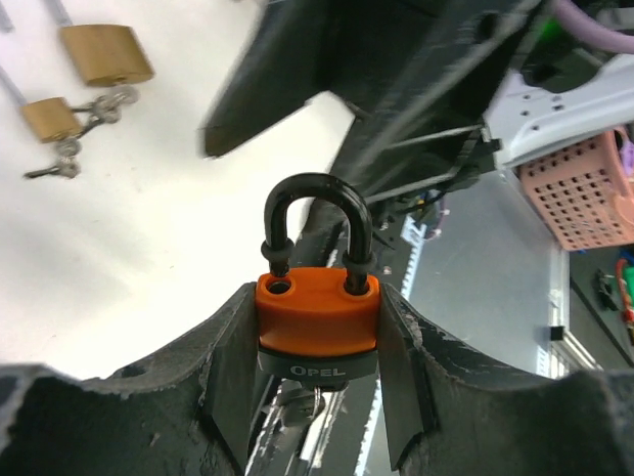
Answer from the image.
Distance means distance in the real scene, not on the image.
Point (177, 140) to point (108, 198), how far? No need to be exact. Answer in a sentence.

A string stretched from point (177, 140) to point (108, 198) would measure 0.08 metres.

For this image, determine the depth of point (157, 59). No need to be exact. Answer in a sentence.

The distance between the lens and point (157, 59) is 0.36 metres.

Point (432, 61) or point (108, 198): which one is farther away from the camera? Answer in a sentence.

Measured from the camera, the farther of point (432, 61) and point (108, 198) is point (108, 198).

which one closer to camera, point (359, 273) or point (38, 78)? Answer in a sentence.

For point (359, 273) versus point (38, 78), closer to the camera is point (359, 273).

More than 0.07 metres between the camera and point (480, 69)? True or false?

True.

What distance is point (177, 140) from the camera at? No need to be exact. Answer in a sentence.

Point (177, 140) lies at roughly 0.36 metres from the camera.

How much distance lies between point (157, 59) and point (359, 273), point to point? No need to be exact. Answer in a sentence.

The segment joining point (157, 59) and point (359, 273) has a length of 0.34 metres.

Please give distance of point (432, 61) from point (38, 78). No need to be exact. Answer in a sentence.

Between point (432, 61) and point (38, 78), the distance is 0.31 metres.

